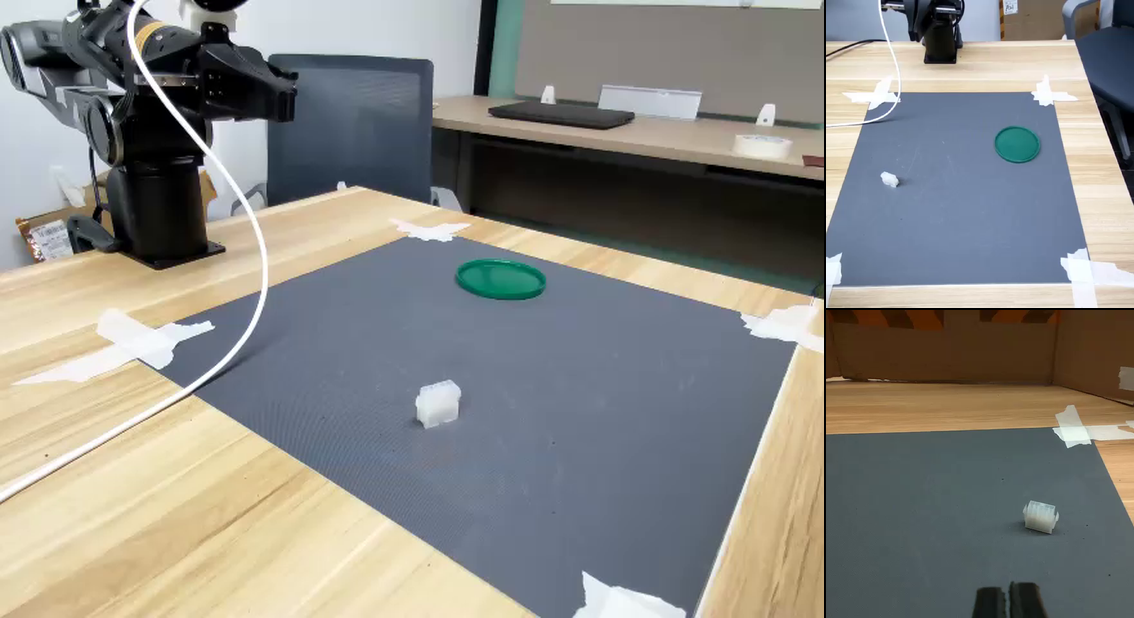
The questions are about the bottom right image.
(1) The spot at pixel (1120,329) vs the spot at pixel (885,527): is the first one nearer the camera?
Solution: no
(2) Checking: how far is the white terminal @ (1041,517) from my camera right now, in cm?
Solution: Approximately 33.4 centimetres.
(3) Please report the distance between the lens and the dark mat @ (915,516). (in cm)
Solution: I'd estimate 36.5 centimetres.
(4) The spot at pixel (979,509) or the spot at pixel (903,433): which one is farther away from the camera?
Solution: The spot at pixel (903,433), by depth.
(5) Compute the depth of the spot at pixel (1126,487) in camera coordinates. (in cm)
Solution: Somewhere near 39.0 centimetres.
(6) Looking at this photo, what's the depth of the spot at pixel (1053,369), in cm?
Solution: Looks like 56.8 centimetres.
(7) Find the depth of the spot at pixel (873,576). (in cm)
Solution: Maybe 31.3 centimetres.
